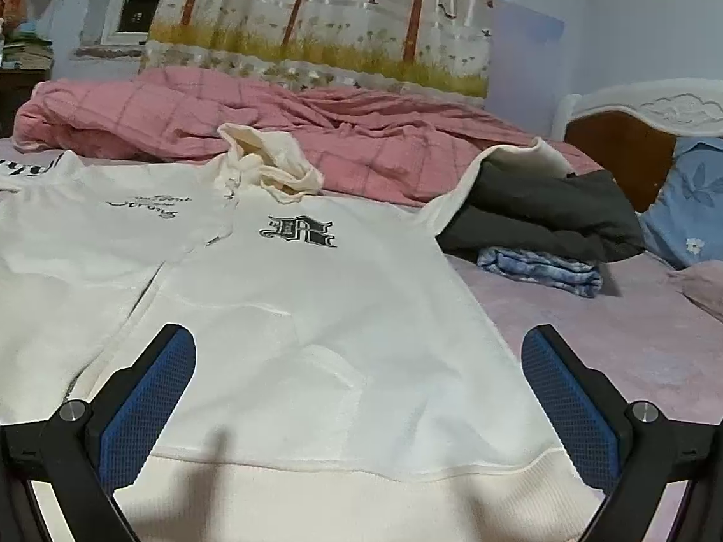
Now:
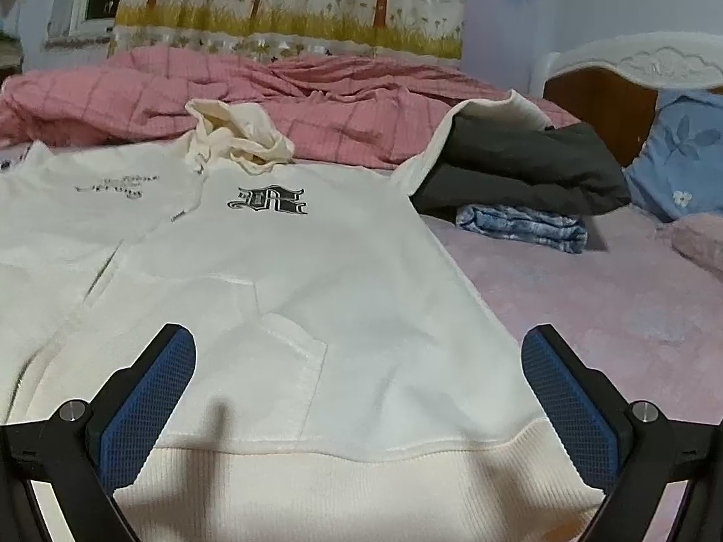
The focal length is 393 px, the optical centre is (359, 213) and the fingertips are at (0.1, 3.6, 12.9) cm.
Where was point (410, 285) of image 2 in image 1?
[435, 322]
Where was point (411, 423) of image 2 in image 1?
[439, 449]
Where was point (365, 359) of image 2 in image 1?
[400, 392]
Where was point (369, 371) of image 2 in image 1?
[403, 403]
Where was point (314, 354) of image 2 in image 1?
[356, 385]
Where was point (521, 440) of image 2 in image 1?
[534, 467]
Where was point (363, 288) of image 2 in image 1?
[393, 324]
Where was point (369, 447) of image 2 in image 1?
[403, 468]
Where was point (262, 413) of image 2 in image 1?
[308, 436]
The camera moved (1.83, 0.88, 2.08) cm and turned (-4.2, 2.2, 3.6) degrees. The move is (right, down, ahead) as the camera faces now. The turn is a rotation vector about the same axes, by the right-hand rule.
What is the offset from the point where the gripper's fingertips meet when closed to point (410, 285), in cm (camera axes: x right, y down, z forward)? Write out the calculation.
Same point in image 1: (435, 322)
Lens distortion: too large to triangulate
Depth by eye ~ 31.6 cm
Right of the camera = (x - centre x) * depth / focal length = (410 - 359) * 31.6 / 393 = 4.1 cm
Down from the camera = (y - centre y) * depth / focal length = (285 - 213) * 31.6 / 393 = 5.8 cm
From the fingertips = (right, down, depth) - fingertips = (4.1, 5.8, 31.6) - (0.1, 3.6, 12.9) = (4.0, 2.2, 18.7) cm
Between the fingers? no
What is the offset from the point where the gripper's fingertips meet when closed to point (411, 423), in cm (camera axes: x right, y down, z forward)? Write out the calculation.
Same point in image 1: (439, 449)
Lens distortion: too large to triangulate
Depth by eye ~ 16.7 cm
Right of the camera ~ 2.5 cm
Down from the camera ~ 10.1 cm
From the fingertips = (right, down, depth) - fingertips = (2.5, 10.1, 16.7) - (0.1, 3.6, 12.9) = (2.4, 6.5, 3.8) cm
Between the fingers? no
